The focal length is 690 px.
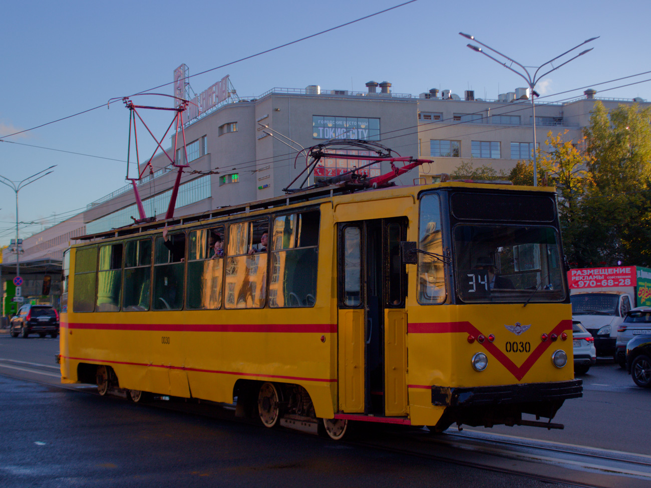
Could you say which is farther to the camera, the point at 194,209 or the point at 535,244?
the point at 194,209

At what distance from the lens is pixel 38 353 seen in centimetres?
2539

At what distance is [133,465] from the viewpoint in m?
7.23

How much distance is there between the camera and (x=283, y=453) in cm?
773

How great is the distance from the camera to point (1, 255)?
2234 inches

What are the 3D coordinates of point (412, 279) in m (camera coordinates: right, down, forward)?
(0.94, 0.38, 7.41)

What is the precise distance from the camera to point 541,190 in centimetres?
780

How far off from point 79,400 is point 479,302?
28.4 ft

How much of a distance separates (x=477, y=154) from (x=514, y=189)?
59.0 metres

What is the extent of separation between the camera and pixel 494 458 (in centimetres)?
734

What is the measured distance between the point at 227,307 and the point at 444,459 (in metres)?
3.89

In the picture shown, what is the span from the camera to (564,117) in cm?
7425

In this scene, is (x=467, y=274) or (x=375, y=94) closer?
(x=467, y=274)

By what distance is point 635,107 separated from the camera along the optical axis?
5253 cm

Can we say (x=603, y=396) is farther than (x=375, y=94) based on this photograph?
No

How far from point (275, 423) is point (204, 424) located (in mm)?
1372

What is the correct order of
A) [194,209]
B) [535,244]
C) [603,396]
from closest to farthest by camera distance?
[535,244] < [603,396] < [194,209]

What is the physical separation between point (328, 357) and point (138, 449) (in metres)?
2.49

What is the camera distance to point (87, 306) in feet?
44.5

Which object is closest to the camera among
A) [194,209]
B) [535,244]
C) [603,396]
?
[535,244]

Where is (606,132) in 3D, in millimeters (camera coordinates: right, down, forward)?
(20423, -8111, 50031)

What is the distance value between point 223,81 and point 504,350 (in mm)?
52586

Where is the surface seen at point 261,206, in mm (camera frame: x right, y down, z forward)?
(-890, -512, 9523)
